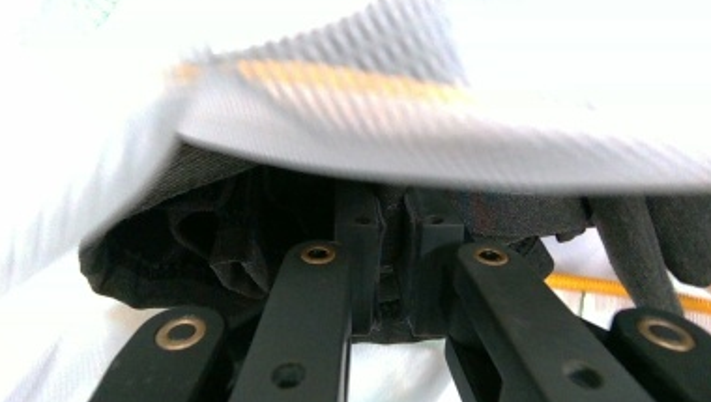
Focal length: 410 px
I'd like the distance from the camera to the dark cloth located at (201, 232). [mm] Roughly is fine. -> approximately 108 millimeters
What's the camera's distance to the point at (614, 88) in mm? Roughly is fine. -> approximately 68 millimeters
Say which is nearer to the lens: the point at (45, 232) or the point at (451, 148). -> the point at (451, 148)
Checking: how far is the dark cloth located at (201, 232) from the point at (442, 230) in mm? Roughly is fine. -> approximately 66 millimeters
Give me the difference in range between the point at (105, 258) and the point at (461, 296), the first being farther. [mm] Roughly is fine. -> approximately 33 millimeters
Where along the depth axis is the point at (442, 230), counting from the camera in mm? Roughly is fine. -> approximately 78 millimeters
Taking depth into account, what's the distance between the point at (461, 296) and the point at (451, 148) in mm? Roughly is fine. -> approximately 26 millimeters
